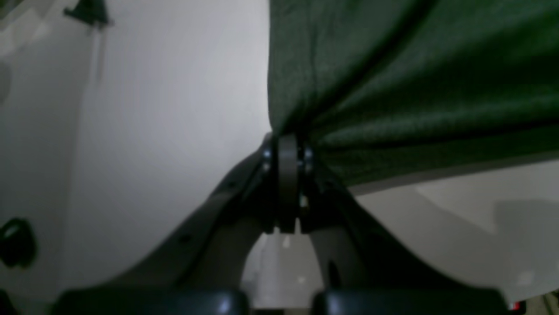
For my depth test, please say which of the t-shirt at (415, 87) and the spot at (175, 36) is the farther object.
The spot at (175, 36).
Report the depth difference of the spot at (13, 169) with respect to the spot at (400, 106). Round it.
0.25 m.
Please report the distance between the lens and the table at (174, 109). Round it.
0.21 m.
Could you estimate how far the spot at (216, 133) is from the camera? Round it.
0.20 m.
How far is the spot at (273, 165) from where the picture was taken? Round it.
0.10 m.
